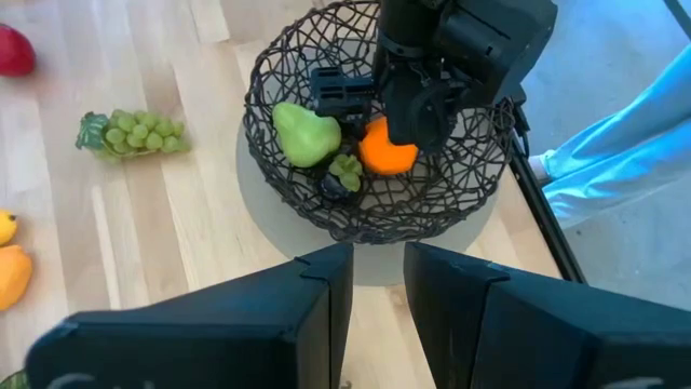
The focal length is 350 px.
The estimated depth of point (429, 299) from the camera is 3 in.
Between point (171, 293) and point (559, 119), the object deeper in the scene is point (559, 119).
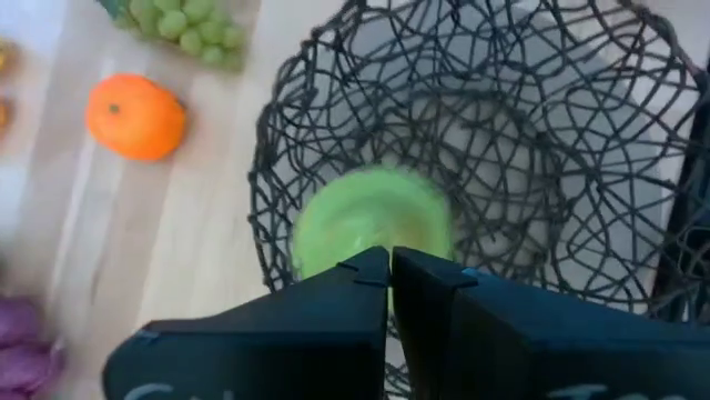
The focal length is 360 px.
The estimated depth of point (543, 207) from the camera is 13 in.
Between point (67, 236) and point (504, 281), the object deeper in the scene is point (67, 236).
